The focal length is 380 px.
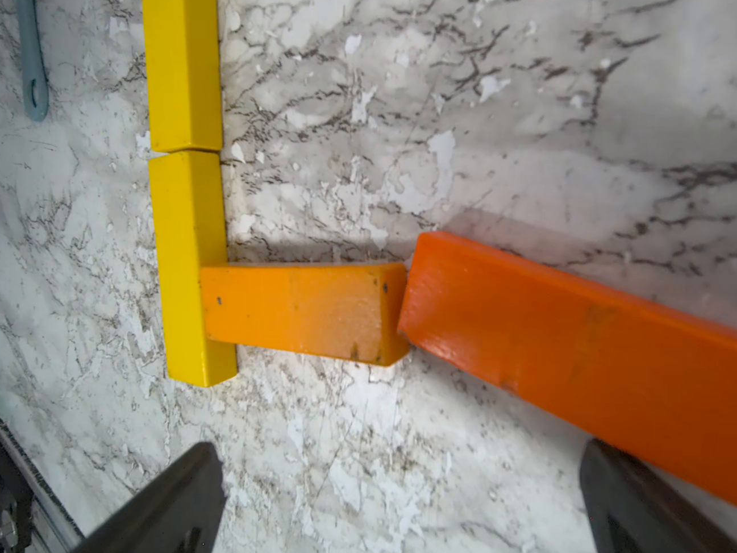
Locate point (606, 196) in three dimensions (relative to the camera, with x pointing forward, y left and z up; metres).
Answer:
(0.088, -0.058, 0.018)

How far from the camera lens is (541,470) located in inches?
4.20

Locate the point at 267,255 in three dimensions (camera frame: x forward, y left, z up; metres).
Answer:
(0.158, 0.040, 0.008)

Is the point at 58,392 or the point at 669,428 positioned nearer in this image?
the point at 669,428

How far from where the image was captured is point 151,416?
0.229 m

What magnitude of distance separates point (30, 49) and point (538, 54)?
318 millimetres

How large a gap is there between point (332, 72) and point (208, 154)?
0.065m

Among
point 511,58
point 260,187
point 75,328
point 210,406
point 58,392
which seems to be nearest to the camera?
point 511,58

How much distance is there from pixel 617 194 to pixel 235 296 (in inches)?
5.06

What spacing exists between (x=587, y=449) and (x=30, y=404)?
1.367 feet

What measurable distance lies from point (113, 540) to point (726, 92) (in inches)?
5.62

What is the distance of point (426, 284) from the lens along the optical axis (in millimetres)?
102

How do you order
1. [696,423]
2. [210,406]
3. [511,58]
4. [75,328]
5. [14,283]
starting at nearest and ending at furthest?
1. [696,423]
2. [511,58]
3. [210,406]
4. [75,328]
5. [14,283]

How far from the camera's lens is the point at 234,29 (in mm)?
152

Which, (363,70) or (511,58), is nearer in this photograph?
(511,58)

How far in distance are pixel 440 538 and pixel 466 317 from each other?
0.077m

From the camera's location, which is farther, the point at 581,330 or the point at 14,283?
the point at 14,283

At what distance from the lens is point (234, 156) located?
6.37 inches

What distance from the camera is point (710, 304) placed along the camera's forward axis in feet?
0.262

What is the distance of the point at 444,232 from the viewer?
0.371 ft

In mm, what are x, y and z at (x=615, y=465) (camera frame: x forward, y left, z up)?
(80, -53, -37)

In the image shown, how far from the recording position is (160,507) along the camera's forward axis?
0.269ft

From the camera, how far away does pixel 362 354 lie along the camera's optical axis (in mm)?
119
